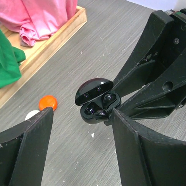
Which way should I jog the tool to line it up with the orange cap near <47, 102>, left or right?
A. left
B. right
A
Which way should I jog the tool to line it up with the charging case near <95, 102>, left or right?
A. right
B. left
A
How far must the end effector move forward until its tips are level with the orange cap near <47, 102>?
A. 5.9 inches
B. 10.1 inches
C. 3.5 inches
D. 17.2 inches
A
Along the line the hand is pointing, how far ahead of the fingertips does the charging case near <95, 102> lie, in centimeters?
1.8 centimeters
